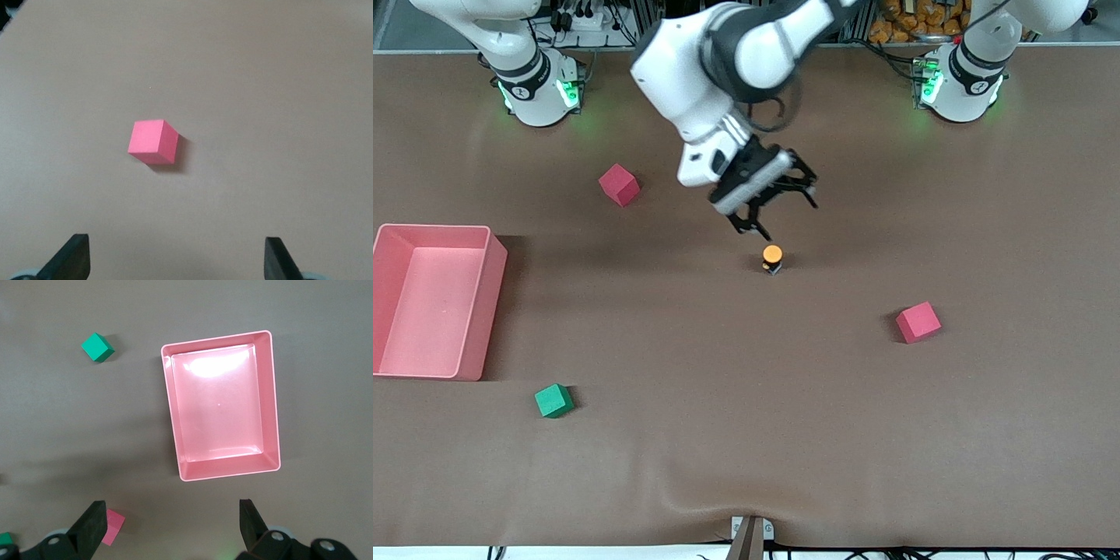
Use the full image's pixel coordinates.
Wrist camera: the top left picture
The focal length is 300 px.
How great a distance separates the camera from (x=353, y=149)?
1.352ft

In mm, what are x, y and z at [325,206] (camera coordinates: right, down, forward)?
(190, 91, 398)

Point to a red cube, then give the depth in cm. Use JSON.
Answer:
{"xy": [154, 142], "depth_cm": 48.7}

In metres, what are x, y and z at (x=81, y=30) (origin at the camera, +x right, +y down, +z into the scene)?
(-0.285, -0.299, 0.818)

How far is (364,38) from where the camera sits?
1.540 ft

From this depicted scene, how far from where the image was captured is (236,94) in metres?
0.53

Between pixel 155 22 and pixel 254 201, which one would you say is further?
pixel 155 22

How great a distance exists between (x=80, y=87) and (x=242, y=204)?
48.9 cm

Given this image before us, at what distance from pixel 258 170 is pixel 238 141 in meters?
0.06

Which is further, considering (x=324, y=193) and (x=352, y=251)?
(x=324, y=193)

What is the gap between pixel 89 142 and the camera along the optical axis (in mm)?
634

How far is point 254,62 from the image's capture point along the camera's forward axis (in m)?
0.54

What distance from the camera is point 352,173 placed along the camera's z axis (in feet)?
1.31

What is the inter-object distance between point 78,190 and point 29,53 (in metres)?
0.52

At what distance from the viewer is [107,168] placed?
1.921 feet

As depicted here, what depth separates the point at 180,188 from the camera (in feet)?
1.65

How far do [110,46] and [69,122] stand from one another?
0.21 meters

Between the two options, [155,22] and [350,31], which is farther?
[155,22]
